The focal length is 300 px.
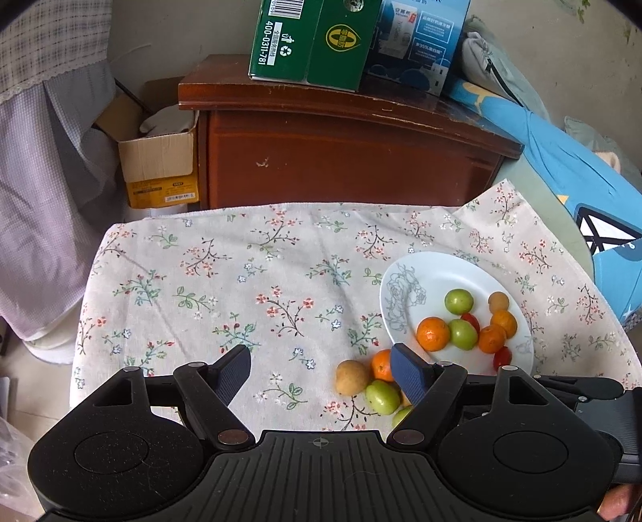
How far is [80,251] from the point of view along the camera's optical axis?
364 mm

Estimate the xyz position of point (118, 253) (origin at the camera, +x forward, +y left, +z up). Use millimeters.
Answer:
(279, 228, 27)

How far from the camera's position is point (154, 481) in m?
0.040

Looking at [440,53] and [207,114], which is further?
[440,53]

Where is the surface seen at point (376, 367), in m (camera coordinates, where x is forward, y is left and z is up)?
(0.238, -0.045, -0.074)

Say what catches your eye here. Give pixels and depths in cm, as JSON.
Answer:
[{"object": "cardboard box", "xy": [161, 169], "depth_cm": 40.2}, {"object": "dark wooden cabinet", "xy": [353, 161], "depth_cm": 35.7}, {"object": "green carton", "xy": [309, 40], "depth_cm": 22.5}, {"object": "blue carton", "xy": [417, 40], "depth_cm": 41.0}]

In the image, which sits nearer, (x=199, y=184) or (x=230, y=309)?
(x=230, y=309)

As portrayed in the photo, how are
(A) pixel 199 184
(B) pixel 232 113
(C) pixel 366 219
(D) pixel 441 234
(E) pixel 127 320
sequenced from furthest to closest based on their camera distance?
1. (D) pixel 441 234
2. (C) pixel 366 219
3. (A) pixel 199 184
4. (B) pixel 232 113
5. (E) pixel 127 320

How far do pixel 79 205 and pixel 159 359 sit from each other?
1.068 ft

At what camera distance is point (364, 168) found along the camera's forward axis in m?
0.370

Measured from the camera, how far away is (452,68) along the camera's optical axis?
51.6 centimetres

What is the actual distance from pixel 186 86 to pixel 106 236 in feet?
0.657

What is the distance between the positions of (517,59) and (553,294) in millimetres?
798

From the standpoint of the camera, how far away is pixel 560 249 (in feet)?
1.075

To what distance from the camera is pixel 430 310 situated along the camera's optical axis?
31.4cm

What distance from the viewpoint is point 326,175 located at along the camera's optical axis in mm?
365

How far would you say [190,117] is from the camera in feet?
1.608

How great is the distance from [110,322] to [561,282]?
1.830ft
